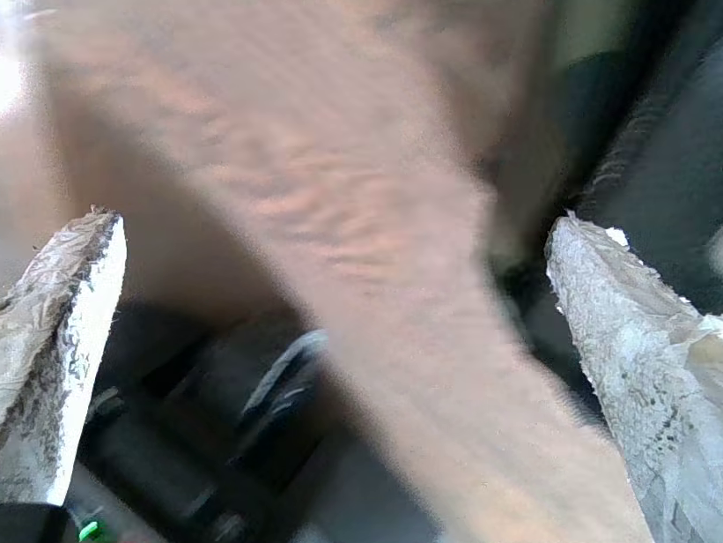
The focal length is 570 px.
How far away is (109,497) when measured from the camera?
1.339ft

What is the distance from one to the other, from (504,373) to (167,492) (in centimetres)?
28.1

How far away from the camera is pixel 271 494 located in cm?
45.1

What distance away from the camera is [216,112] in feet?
1.525

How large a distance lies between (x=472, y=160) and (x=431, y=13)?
0.093 m

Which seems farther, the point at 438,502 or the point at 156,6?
the point at 438,502

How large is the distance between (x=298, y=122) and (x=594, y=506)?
0.416 m

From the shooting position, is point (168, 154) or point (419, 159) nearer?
point (419, 159)

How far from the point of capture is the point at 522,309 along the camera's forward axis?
0.790ft

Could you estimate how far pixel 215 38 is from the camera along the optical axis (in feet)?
1.367

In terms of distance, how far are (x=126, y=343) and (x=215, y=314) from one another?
0.146 m

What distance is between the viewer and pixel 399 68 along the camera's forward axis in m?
0.357

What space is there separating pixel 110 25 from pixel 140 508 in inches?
15.69

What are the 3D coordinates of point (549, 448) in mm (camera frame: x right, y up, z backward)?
(158, -151, -508)

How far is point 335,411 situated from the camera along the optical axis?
66.3 centimetres

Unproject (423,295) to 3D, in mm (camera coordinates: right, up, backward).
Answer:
(48, -20, -472)

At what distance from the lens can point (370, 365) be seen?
0.571 metres

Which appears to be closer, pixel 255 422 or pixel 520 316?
pixel 520 316

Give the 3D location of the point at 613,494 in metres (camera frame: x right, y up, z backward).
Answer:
(0.208, -0.187, -0.503)

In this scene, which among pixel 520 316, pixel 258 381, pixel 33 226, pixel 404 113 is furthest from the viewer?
pixel 33 226

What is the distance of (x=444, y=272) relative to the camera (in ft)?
1.453

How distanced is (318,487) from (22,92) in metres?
0.539

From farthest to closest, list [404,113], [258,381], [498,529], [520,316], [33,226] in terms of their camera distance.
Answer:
[33,226]
[498,529]
[258,381]
[404,113]
[520,316]
